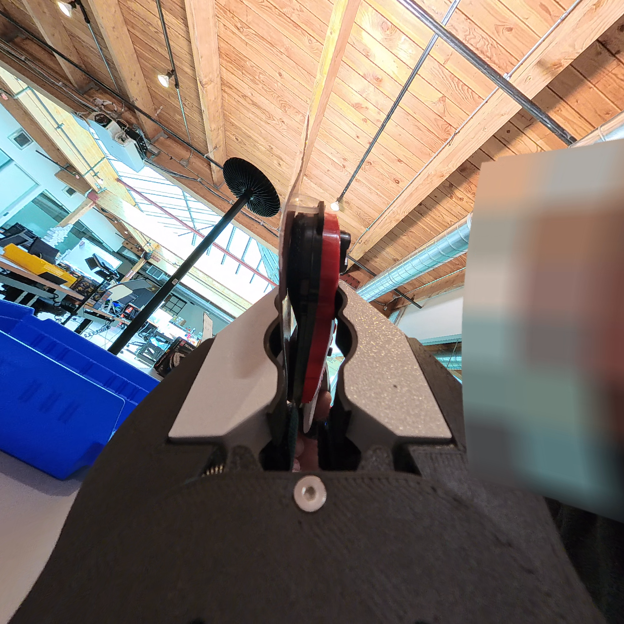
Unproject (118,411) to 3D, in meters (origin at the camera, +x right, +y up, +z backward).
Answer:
(-0.229, -0.118, -0.310)

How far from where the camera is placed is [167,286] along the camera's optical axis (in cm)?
138.2

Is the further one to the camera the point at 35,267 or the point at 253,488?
the point at 35,267

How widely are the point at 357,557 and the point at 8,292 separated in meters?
3.421

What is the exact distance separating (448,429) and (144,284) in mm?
3756

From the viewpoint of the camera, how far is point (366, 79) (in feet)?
7.312

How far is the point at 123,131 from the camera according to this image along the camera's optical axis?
3.563m

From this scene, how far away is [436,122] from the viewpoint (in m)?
2.223

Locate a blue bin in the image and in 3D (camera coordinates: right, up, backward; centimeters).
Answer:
[50, 388], at (-29.7, -8.7, -29.8)

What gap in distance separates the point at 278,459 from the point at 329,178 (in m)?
3.660

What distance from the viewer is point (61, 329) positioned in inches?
18.87

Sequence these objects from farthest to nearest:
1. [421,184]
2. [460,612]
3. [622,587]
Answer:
[421,184]
[622,587]
[460,612]

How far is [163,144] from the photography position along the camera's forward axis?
411.0 cm

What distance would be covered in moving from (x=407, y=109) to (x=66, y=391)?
2903 mm

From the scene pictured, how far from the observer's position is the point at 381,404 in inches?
2.77

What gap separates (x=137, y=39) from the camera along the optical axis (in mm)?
3049

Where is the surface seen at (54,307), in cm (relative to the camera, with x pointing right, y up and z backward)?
(-247.6, 4.5, -252.0)

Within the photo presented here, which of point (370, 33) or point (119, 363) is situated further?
point (370, 33)
